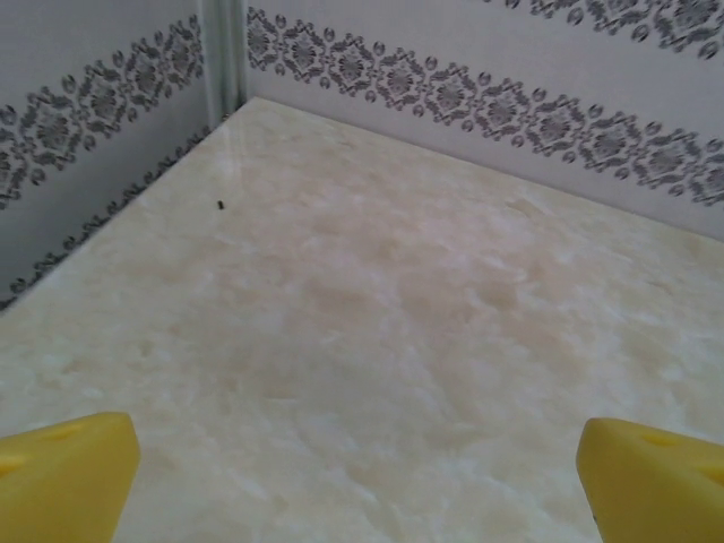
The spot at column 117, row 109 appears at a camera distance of 42.1 cm.
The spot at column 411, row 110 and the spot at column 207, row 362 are 36.9 cm apart.
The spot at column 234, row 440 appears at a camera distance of 28.9 cm.
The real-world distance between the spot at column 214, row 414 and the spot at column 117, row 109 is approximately 31.0 cm.
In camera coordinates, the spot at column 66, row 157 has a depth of 38.6 cm.
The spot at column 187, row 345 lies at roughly 33.0 cm from the camera.
